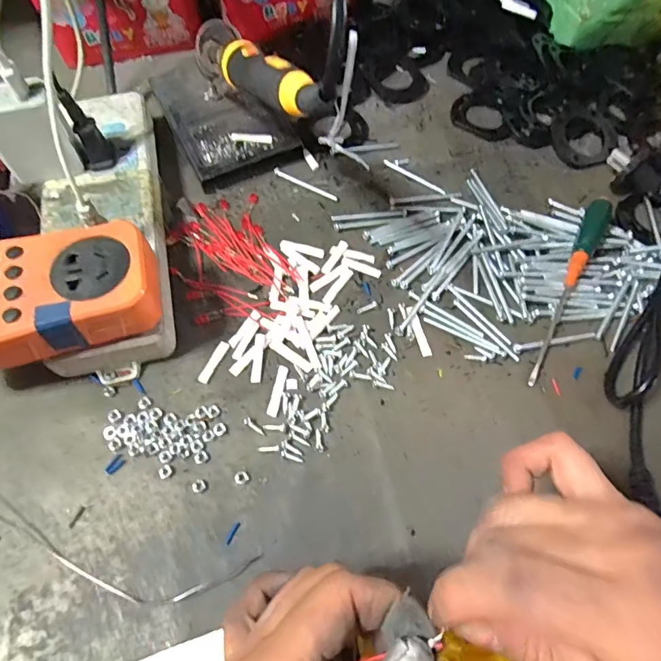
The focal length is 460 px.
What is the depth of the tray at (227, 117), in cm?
39.0
